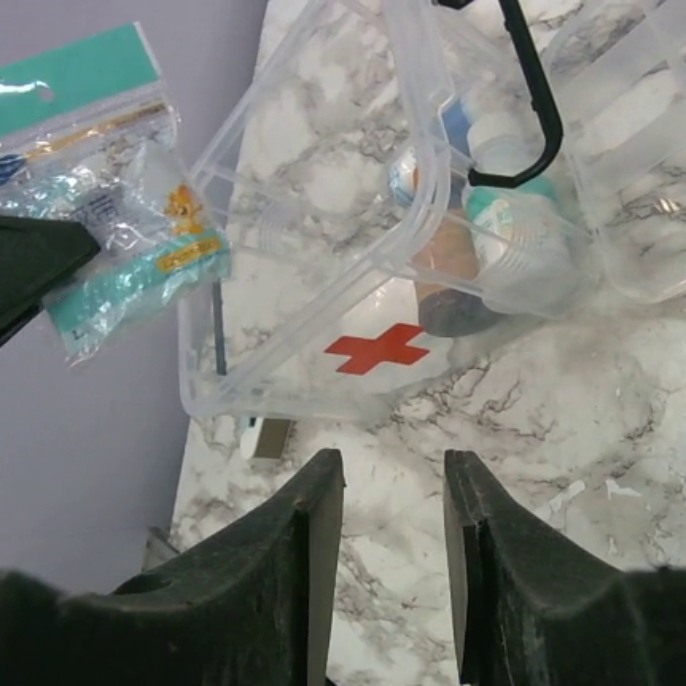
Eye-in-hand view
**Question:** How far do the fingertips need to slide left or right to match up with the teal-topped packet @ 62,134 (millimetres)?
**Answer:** left: 117 mm

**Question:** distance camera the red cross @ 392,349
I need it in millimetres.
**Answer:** 326 mm

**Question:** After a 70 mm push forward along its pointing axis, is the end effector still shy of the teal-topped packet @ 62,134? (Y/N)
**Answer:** Y

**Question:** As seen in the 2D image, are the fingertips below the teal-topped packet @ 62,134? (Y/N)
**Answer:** Y

